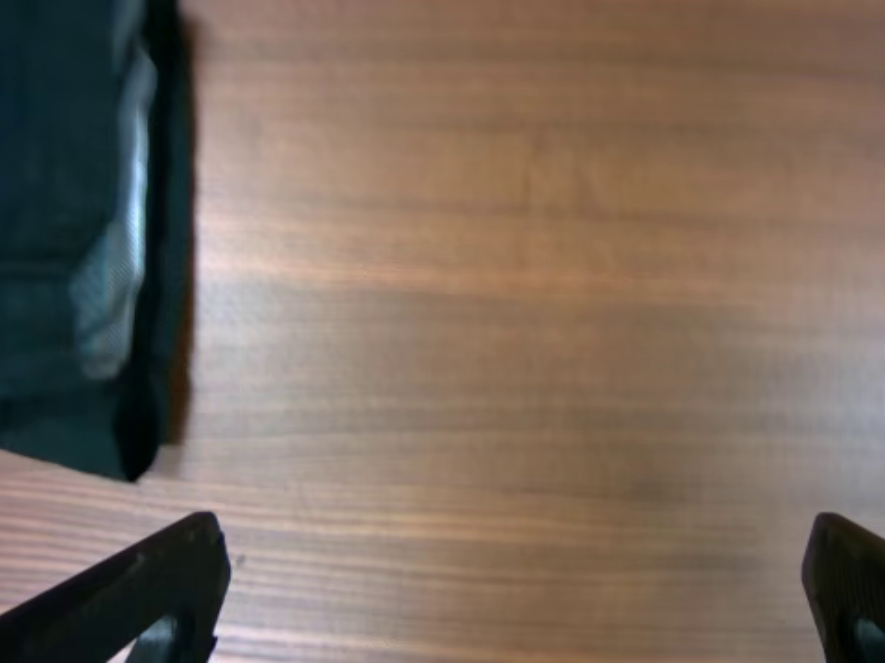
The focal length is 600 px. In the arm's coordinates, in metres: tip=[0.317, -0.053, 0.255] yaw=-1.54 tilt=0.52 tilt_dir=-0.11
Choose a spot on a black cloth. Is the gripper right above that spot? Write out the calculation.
Black cloth: at (26, 83)
Where the gripper would land: (485, 412)
Error right in the image ≈ -0.254 m
Error up in the image ≈ 0.181 m
Image right, in the arm's axes = (cos(yaw), sin(yaw)) = (cos(-1.54), sin(-1.54)) = (0.031, -1.000)
Image up, in the arm's axes = (-sin(yaw), cos(yaw)) = (1.000, 0.031)
Move = error right * image right + error up * image up = -0.254 * (0.031, -1.000) + 0.181 * (1.000, 0.031) = (0.173, 0.260) m
Target = tip + move = (0.317, -0.053) + (0.173, 0.260) = (0.490, 0.207) m
Distance to move = sqrt(0.173^2 + 0.260^2) = 0.312 m
Lined up (within 0.02 m)? 0.312 >= 0.02, so no
